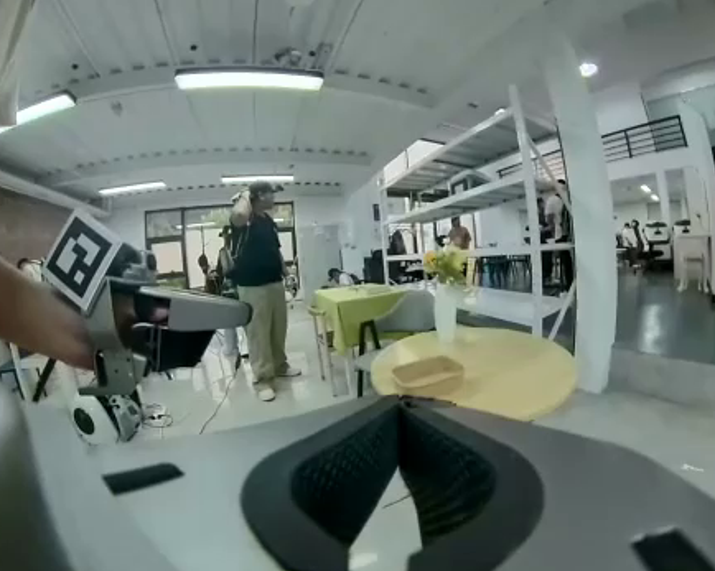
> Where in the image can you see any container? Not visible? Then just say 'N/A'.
<429, 374>
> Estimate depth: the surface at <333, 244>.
5.56 m.
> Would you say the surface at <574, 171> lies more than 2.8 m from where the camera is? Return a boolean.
False
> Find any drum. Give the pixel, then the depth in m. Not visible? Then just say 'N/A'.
N/A
